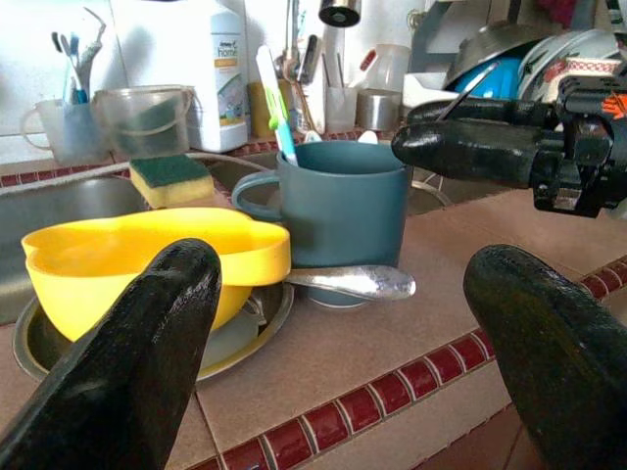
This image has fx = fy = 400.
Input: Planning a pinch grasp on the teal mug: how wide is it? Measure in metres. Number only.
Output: 0.103
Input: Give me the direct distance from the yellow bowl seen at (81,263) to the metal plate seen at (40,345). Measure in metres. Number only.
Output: 0.050
